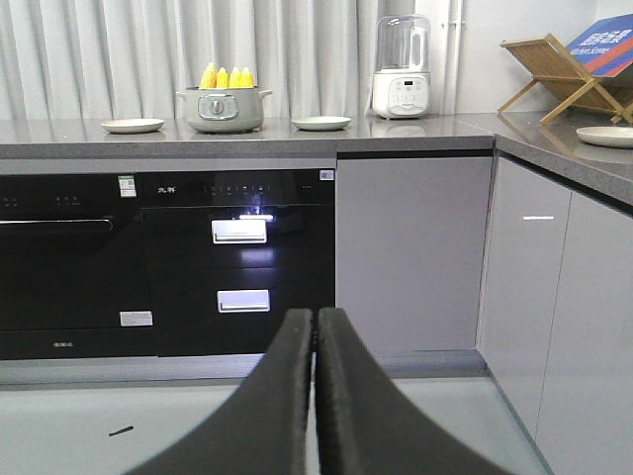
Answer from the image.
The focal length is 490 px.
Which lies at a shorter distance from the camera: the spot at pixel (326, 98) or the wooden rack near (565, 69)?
the wooden rack near (565, 69)

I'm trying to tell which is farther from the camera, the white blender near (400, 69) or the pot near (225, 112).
the white blender

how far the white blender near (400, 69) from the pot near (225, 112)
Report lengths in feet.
2.3 ft

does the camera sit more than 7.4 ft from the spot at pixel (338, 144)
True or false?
false

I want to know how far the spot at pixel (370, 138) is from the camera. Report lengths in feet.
4.7 ft

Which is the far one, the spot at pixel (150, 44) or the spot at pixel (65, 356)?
the spot at pixel (150, 44)

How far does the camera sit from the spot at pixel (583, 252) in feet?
3.3 ft

